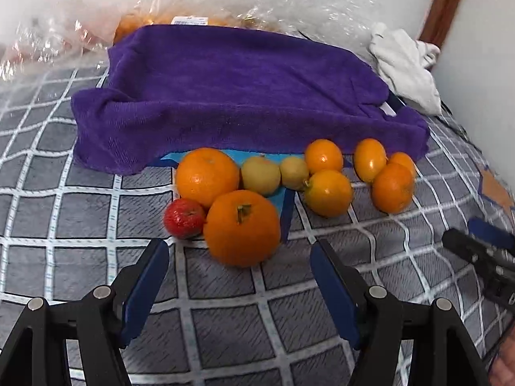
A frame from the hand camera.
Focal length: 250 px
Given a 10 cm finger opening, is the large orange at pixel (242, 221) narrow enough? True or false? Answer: True.
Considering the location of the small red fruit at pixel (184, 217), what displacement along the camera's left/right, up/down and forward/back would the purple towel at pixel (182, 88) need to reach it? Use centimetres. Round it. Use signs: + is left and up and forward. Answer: [-3, -11, -10]
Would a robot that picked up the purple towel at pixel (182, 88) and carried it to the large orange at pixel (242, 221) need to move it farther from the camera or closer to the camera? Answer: closer
